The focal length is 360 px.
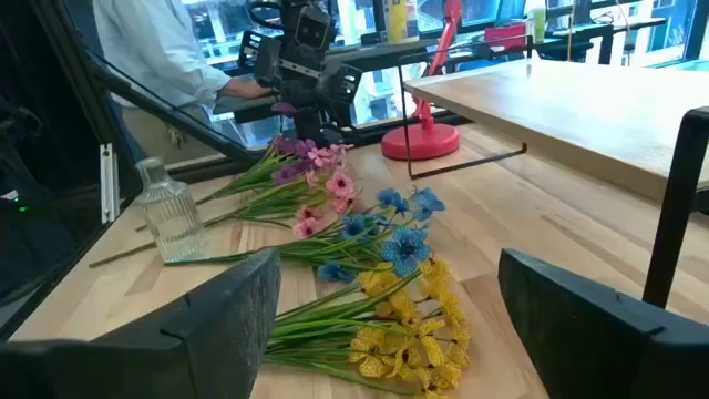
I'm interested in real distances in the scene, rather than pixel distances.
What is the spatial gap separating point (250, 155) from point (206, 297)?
0.693 meters

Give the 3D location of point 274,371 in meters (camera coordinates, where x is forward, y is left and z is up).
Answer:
(0.273, 0.062, -0.130)

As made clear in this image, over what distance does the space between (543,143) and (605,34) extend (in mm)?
2795

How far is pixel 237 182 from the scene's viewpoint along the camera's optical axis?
1.923ft

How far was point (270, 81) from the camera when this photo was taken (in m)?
0.553

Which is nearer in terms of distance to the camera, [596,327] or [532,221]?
[596,327]

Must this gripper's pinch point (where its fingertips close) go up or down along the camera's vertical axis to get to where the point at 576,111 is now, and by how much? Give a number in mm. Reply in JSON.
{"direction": "up", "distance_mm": 81}

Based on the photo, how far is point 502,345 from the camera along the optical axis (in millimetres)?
266

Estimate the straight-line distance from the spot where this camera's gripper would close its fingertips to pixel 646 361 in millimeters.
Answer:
63

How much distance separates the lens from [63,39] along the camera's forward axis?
0.596 meters

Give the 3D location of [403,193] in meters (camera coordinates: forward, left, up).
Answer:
(0.520, -0.069, 0.010)

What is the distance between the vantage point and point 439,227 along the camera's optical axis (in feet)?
1.400

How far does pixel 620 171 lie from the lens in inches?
7.19

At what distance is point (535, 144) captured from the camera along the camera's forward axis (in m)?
0.246

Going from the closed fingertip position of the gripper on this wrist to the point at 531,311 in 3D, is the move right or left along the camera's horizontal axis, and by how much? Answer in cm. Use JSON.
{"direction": "right", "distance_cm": 3.3}

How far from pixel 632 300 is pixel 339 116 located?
0.574 meters

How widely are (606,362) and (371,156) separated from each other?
0.621 m

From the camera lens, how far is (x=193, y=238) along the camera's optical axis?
45.4cm

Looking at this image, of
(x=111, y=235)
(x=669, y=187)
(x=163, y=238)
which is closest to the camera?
(x=669, y=187)

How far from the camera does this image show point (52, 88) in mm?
672

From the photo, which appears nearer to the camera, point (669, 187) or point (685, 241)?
point (669, 187)

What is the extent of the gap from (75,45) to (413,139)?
59.9cm

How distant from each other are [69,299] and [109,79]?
16.84 inches

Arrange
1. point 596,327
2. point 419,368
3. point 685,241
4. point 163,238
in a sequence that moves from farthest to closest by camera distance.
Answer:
1. point 163,238
2. point 685,241
3. point 419,368
4. point 596,327

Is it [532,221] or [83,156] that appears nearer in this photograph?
[532,221]

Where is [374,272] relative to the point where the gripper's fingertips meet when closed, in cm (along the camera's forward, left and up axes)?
(18.1, -0.5, -3.9)

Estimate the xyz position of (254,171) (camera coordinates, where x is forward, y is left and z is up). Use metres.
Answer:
(0.585, 0.165, 0.047)
